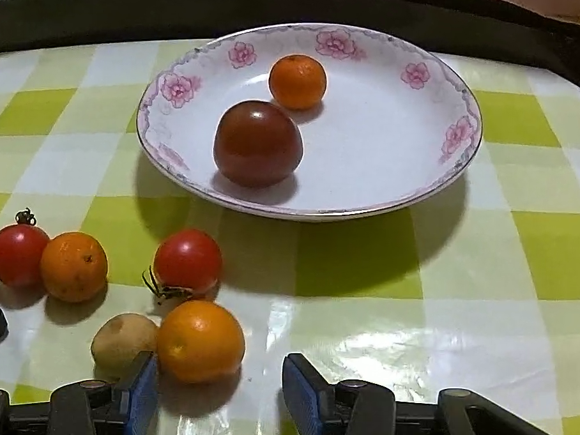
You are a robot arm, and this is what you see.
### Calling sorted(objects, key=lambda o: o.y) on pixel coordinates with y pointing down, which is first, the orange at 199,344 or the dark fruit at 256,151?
the dark fruit

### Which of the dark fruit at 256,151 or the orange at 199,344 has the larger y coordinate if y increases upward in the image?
the dark fruit

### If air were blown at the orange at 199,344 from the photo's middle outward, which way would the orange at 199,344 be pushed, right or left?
left

